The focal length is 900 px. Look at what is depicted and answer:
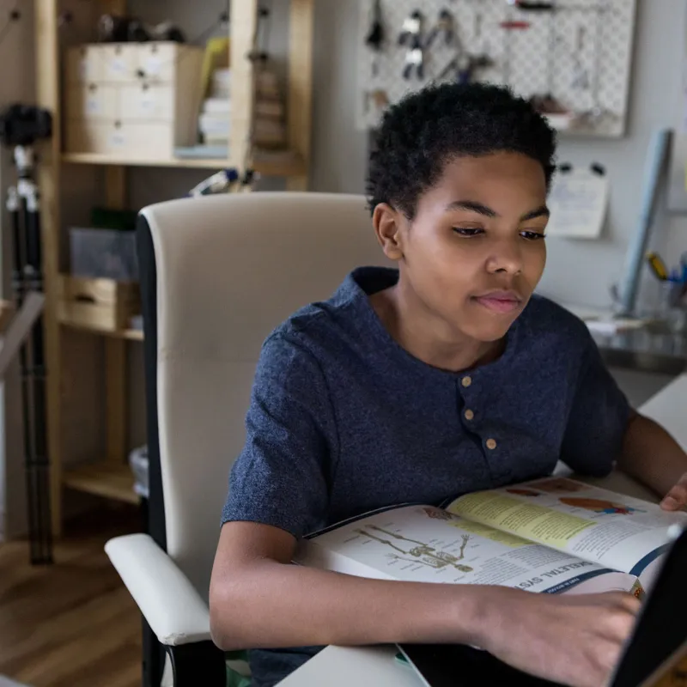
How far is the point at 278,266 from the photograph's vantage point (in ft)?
4.00

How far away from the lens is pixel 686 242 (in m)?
2.07

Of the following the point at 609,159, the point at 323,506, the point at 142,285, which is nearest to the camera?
the point at 323,506

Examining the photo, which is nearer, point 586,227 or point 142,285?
point 142,285

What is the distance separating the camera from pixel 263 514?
2.78ft

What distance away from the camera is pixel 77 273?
104 inches

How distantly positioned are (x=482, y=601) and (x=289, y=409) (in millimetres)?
316

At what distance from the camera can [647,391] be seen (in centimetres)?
216

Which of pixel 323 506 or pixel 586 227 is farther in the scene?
pixel 586 227

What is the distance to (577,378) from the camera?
3.89ft

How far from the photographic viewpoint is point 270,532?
0.84 meters

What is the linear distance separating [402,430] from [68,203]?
2060mm

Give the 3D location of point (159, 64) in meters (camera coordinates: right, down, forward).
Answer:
(-0.50, -0.75, 2.42)

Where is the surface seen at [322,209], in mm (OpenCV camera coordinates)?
(-30, -189, 1269)

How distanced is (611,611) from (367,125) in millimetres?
1892

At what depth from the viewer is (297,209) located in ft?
4.10

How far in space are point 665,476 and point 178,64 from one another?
1768 millimetres

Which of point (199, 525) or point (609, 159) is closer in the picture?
point (199, 525)

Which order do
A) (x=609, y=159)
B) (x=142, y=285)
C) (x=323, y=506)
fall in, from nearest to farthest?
(x=323, y=506) → (x=142, y=285) → (x=609, y=159)

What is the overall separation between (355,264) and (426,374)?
311 mm

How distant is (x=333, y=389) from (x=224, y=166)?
57.9 inches

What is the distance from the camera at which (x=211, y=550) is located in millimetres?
1128

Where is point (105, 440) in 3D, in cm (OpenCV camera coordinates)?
(-80, 32, 302)
